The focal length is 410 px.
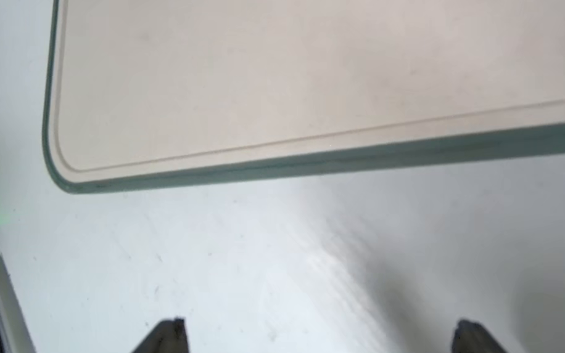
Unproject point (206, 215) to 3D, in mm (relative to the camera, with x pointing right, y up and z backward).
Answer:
(-29, -13, -171)

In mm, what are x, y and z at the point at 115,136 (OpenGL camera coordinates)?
(-81, 19, -205)

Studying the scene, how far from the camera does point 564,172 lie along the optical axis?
0.336ft

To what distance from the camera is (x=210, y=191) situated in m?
0.17

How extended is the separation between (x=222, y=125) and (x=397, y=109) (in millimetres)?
72

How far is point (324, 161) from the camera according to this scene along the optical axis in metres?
0.14

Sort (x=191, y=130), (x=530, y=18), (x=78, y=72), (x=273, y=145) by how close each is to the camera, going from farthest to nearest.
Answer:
(x=78, y=72) → (x=191, y=130) → (x=273, y=145) → (x=530, y=18)

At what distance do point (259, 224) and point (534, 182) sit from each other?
3.55 inches

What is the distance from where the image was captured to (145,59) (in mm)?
194

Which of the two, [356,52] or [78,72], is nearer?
[356,52]

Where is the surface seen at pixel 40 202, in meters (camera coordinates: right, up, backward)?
(-0.133, -0.012, -0.242)

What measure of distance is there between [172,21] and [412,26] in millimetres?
112

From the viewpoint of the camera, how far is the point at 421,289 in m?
0.12

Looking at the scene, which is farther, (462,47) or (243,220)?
(243,220)

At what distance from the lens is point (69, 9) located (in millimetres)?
234

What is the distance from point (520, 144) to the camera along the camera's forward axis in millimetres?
108

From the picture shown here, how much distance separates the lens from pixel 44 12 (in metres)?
0.25

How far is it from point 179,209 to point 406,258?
96 millimetres

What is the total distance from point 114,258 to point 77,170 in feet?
0.17

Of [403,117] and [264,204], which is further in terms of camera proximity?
[264,204]

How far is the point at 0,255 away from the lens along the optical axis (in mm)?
267

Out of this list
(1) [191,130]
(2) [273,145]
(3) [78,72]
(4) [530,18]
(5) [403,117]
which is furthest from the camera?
(3) [78,72]
